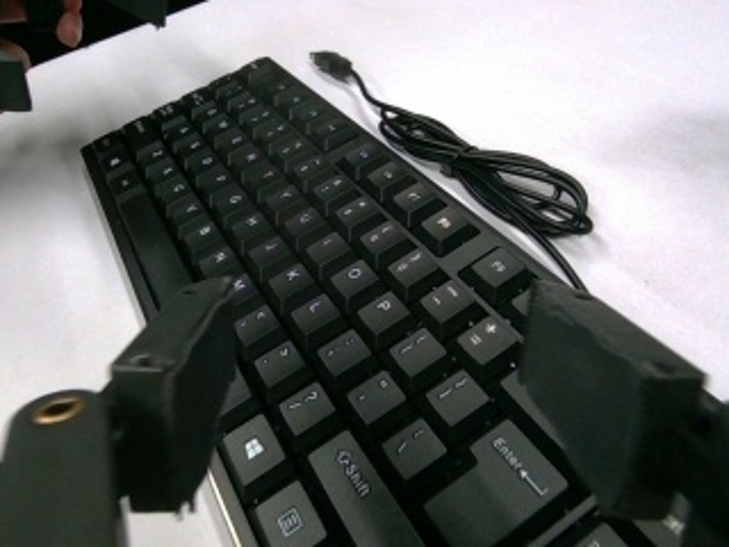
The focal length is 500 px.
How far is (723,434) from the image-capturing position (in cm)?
6.4

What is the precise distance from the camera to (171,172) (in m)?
0.243

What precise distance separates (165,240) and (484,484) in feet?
0.524

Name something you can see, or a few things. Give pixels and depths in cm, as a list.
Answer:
- black keyboard (304, 249): 19.6 cm
- USB plug (331, 62): 31.1 cm

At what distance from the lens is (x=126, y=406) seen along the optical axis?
0.066 meters

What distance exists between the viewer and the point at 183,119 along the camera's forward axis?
275 millimetres

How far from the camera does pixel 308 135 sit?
24.7 centimetres

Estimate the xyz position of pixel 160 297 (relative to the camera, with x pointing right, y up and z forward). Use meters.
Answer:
(-0.081, -0.009, 0.191)

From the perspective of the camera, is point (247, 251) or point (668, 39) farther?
point (668, 39)

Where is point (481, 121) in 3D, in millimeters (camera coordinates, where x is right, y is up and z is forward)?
(61, 79, 264)

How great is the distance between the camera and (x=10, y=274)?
0.237m

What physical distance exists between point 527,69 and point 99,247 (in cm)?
25.5

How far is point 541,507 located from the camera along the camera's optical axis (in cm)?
12.4

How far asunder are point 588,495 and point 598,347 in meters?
0.070

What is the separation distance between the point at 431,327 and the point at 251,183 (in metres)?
0.113

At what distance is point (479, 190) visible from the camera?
222 millimetres

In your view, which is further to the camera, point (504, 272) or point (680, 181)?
point (680, 181)

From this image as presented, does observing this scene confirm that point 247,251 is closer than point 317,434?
No
